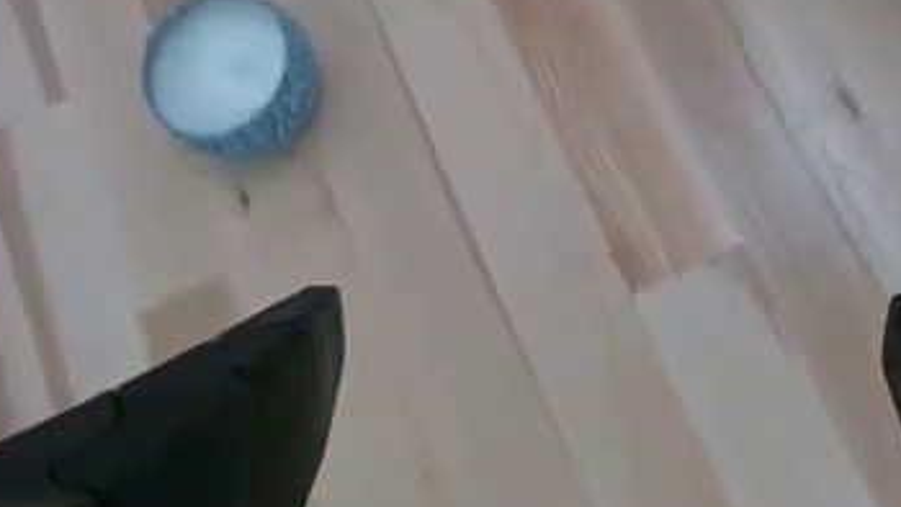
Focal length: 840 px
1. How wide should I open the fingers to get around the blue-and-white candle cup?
around 6.7 cm
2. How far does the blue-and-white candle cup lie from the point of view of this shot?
around 30.7 cm
